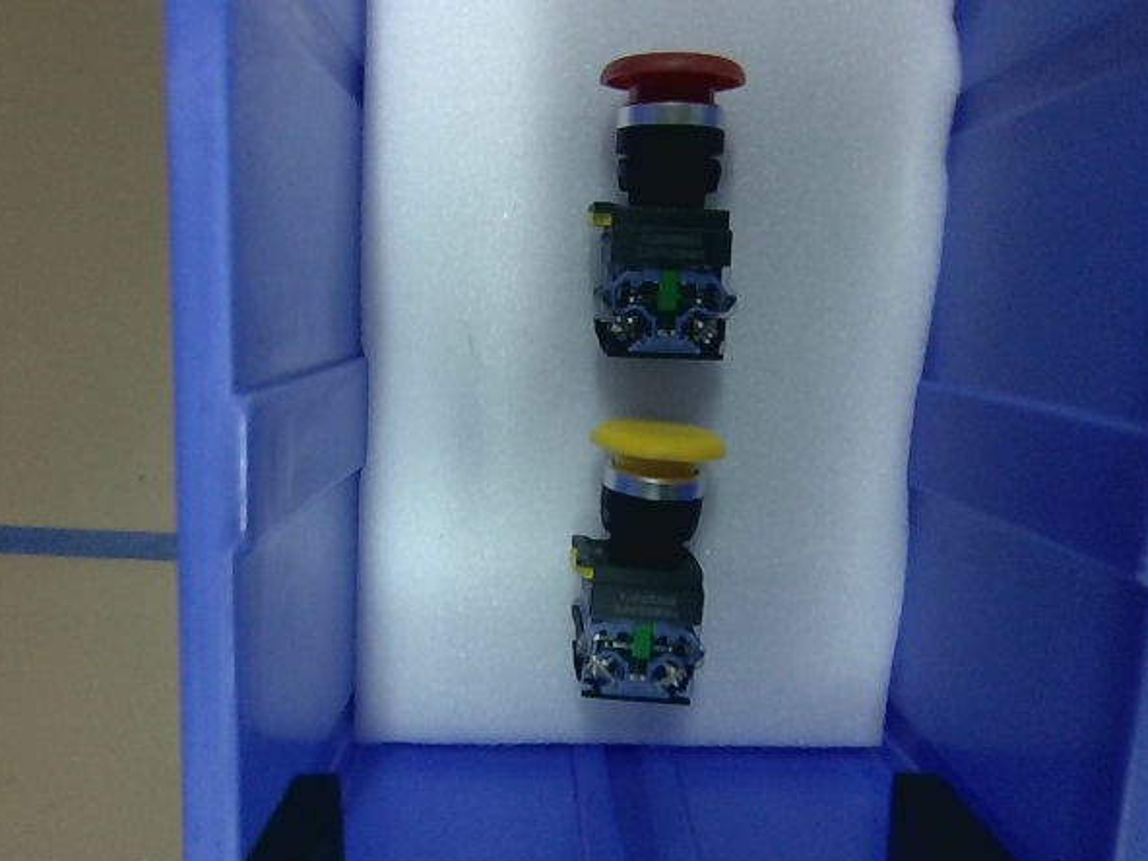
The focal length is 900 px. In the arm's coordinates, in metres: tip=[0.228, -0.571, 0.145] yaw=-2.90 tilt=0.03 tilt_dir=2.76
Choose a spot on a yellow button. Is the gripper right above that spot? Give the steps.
Yellow button: at (650, 563)
Spot straight below the gripper: (591, 628)
Error right in the picture ≈ 0.018 m
Error up in the picture ≈ 0.017 m
Picture right, in the arm's axes = (cos(yaw), sin(yaw)) = (cos(-2.90), sin(-2.90)) = (-0.971, -0.239)
Picture up, in the arm's axes = (-sin(yaw), cos(yaw)) = (0.239, -0.971)
Move = error right × picture right + error up × picture up = 0.018 × (-0.971, -0.239) + 0.017 × (0.239, -0.971) = (-0.013, -0.021) m
Target = tip + move = (0.228, -0.571) + (-0.013, -0.021) = (0.215, -0.592) m
Length of the move = √((-0.013)² + (-0.021)²) = 0.025 m
Lined up (within 0.02 m)? 0.025 ≥ 0.02, so no
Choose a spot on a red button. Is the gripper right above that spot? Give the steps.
Red button: at (666, 214)
Spot straight below the gripper: (591, 628)
Error right in the picture ≈ 0.021 m
Error up in the picture ≈ 0.112 m
Picture right, in the arm's axes = (cos(yaw), sin(yaw)) = (cos(-2.90), sin(-2.90)) = (-0.971, -0.239)
Picture up, in the arm's axes = (-sin(yaw), cos(yaw)) = (0.239, -0.971)
Move = error right × picture right + error up × picture up = 0.021 × (-0.971, -0.239) + 0.112 × (0.239, -0.971) = (0.006, -0.114) m
Target = tip + move = (0.228, -0.571) + (0.006, -0.114) = (0.234, -0.685) m
Length of the move = √(0.006² + (-0.114)²) = 0.114 m
Lined up (within 0.02 m)? 0.114 ≥ 0.02, so no
